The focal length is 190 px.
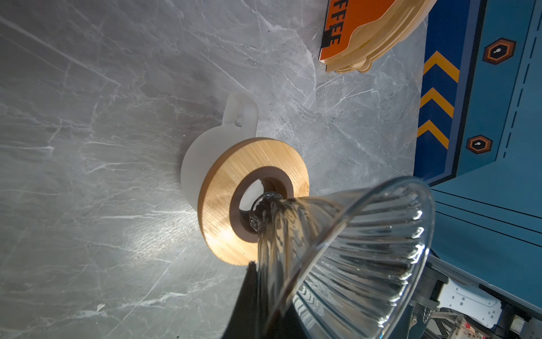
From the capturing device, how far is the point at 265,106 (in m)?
0.246

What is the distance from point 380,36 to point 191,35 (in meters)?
0.231

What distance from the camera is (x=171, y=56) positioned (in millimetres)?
180

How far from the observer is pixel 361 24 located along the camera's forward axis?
0.228m

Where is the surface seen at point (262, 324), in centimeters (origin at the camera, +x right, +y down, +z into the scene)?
(0.0, 4.8, 6.2)

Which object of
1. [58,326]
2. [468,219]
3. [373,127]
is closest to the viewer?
[58,326]

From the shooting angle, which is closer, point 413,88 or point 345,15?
point 345,15

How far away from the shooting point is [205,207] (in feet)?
0.417

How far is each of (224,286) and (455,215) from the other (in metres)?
0.706

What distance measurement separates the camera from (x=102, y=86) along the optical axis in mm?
159

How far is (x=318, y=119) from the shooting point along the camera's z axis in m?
0.303

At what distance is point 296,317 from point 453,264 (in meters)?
0.875

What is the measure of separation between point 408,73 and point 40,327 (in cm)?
67.0

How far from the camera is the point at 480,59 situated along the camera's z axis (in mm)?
427

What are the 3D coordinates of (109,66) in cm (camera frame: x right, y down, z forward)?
(-12.9, -7.8, 15.9)

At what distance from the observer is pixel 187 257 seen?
0.762ft

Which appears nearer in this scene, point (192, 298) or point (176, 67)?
point (176, 67)
